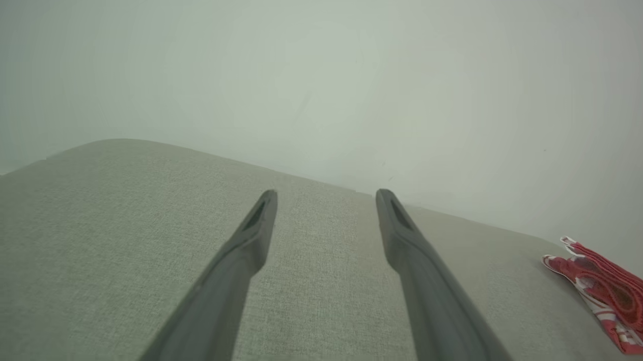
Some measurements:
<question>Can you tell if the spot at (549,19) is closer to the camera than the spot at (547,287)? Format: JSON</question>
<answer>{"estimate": false}</answer>
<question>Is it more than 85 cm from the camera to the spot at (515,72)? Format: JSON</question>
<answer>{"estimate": false}</answer>
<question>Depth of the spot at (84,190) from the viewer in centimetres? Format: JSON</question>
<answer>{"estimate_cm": 28.0}</answer>
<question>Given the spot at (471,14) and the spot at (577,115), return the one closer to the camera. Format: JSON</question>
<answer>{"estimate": "spot at (471,14)"}</answer>
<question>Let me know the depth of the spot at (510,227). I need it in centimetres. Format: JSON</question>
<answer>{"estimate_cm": 73.7}</answer>
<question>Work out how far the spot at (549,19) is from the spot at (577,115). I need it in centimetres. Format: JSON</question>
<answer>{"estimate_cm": 26.7}</answer>
